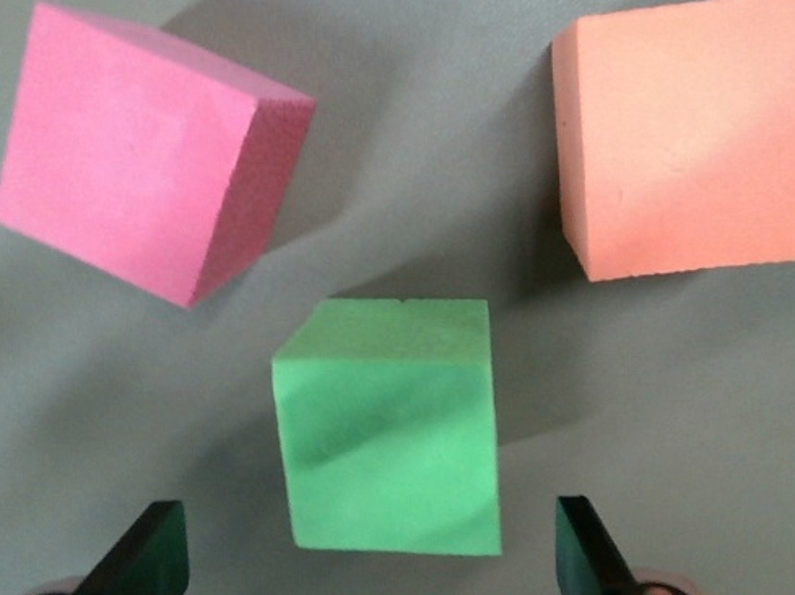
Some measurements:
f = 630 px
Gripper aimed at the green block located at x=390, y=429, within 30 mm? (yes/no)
yes
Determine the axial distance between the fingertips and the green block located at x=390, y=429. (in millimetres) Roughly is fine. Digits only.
9
